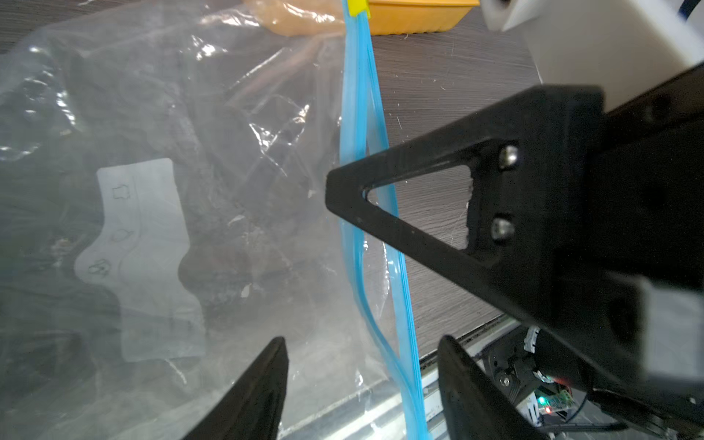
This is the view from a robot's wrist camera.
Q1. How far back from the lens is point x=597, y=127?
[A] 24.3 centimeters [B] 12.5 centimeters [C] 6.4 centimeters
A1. [C]

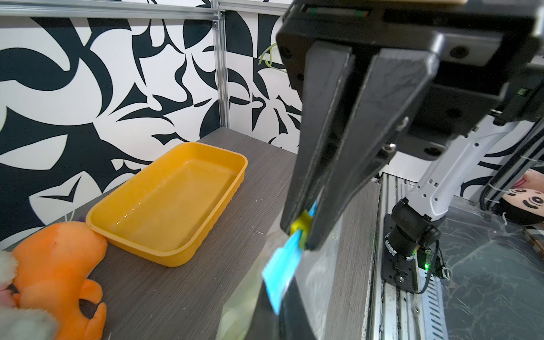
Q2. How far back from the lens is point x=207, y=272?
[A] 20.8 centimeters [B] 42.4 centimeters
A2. [B]

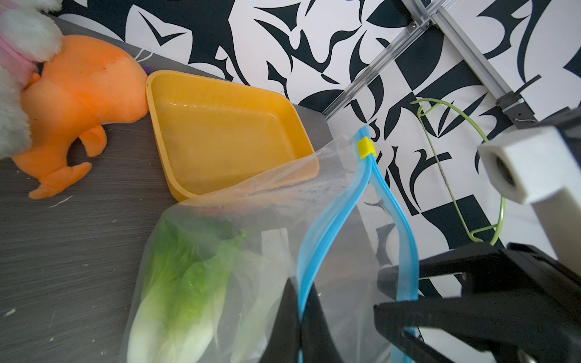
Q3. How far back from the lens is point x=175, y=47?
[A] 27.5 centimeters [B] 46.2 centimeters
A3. [B]

